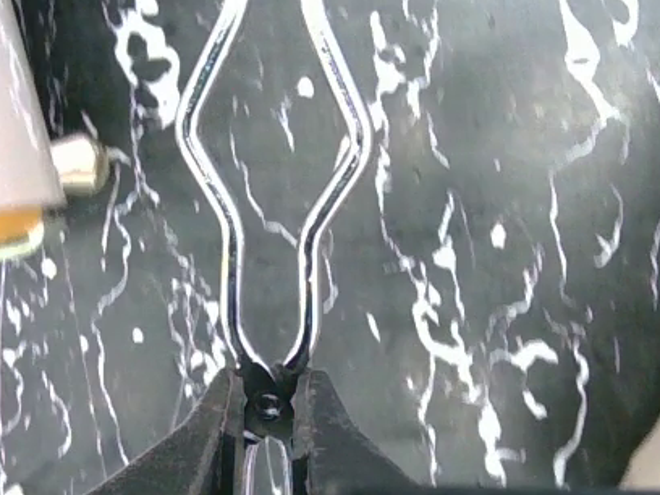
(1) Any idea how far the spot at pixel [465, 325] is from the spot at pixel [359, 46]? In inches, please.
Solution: About 4.4 inches.
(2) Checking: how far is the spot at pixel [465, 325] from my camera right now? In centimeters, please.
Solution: 27.2 centimeters, roughly.
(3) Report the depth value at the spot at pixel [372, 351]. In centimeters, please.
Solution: 28.0 centimeters from the camera.
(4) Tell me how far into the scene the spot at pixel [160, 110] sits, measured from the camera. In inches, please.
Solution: About 11.0 inches from the camera.
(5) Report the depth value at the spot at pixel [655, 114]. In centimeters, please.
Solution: About 24.7 centimeters.
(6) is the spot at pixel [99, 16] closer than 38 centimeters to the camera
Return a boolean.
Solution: true
